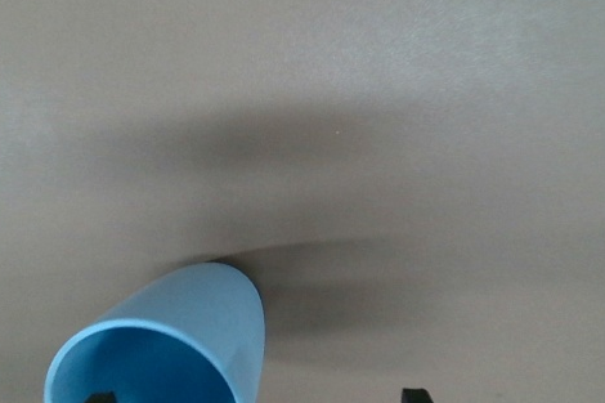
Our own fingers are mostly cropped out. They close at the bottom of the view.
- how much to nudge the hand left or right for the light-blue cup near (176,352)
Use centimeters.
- 5.2 centimeters to the left.
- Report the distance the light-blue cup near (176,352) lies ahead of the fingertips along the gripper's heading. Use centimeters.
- 10.6 centimeters.
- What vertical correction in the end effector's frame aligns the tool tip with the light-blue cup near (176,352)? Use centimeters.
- 2.5 centimeters down.
